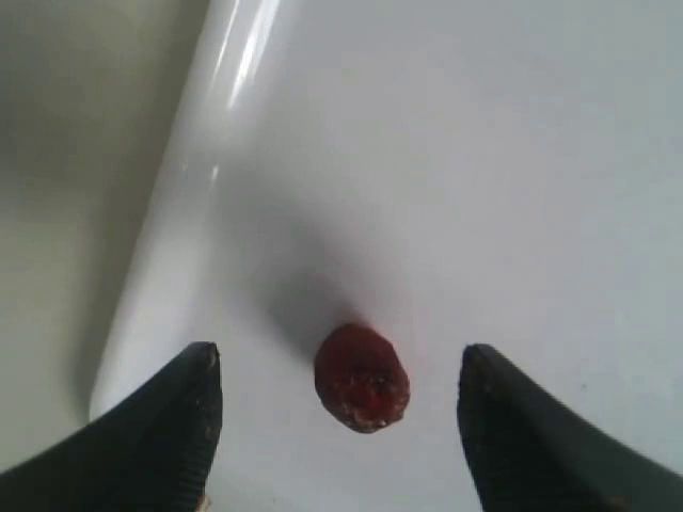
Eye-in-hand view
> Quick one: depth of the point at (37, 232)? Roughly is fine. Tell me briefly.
18 cm from the camera.
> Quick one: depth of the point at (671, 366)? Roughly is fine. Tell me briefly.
14 cm from the camera.
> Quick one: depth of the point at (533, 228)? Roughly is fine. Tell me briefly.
14 cm from the camera.
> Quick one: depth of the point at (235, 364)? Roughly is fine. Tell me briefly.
17 cm from the camera.
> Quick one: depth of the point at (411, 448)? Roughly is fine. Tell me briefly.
16 cm from the camera.
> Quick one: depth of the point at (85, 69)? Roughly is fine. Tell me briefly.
16 cm from the camera.
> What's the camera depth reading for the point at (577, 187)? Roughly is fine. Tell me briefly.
Maybe 14 cm.
